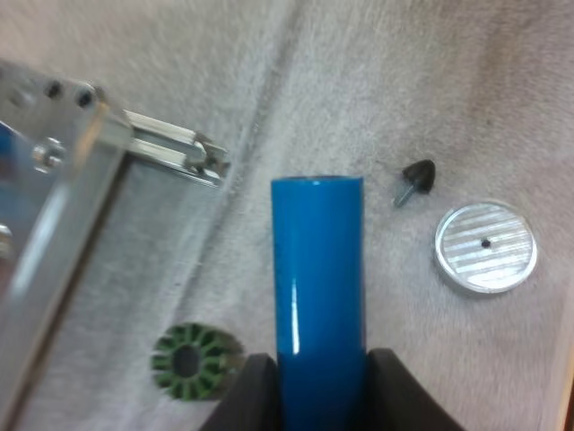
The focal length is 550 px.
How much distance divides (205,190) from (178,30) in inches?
4.63

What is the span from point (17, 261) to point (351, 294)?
25.4cm

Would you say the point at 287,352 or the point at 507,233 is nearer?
the point at 287,352

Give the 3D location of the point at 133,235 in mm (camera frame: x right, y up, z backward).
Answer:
(-103, -6, -341)

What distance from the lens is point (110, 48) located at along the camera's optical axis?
379 mm

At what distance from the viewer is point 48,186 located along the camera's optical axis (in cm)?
29.6

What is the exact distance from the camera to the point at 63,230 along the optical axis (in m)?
0.30

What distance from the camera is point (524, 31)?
0.33m

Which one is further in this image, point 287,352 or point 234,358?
point 234,358

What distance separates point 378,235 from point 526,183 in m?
0.09

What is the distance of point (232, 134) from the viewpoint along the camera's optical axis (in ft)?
1.13

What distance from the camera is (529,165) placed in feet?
1.00

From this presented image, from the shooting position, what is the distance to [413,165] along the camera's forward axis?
30.7 cm

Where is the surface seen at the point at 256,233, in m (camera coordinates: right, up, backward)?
(-0.025, -0.005, -0.326)

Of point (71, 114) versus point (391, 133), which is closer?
point (71, 114)

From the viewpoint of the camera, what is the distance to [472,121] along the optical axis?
31.9 cm

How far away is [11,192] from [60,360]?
0.341 ft

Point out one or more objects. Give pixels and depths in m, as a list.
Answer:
- blue cylinder [317,278]: 0.088 m
- small black cone [417,178]: 0.302 m
- silver disc [486,246]: 0.272 m
